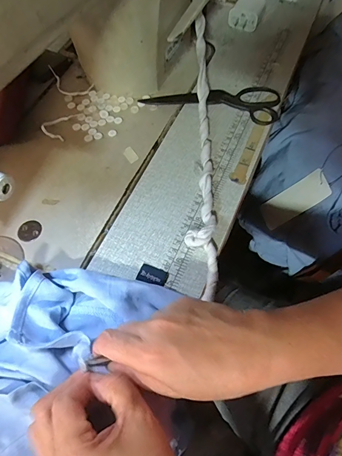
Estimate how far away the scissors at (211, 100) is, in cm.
43.1
